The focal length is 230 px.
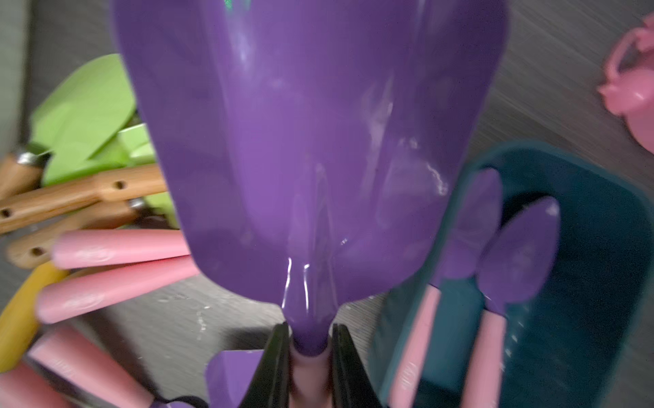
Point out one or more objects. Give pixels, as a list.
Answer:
- purple shovel [305, 140]

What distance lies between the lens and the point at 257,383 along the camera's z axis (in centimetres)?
6.3

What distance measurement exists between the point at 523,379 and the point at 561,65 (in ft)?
0.920

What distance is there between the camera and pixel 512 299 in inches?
8.29

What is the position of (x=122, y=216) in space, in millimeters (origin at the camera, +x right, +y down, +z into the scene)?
(-152, 7, 181)

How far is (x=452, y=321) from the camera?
0.224m

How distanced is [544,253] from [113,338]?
0.398 m

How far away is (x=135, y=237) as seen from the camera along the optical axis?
0.172 m

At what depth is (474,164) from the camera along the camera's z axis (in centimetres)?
15.4

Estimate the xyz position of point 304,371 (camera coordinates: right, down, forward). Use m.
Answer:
(-0.004, 0.051, 0.076)

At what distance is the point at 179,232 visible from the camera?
0.602ft

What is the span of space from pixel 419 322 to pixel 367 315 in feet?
0.165

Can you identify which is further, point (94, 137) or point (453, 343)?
point (453, 343)

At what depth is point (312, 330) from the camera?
8.0 centimetres

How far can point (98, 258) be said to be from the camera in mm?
162

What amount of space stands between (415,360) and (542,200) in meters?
0.170

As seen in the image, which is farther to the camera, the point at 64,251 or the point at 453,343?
the point at 453,343

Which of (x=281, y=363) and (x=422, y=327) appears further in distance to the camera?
(x=422, y=327)
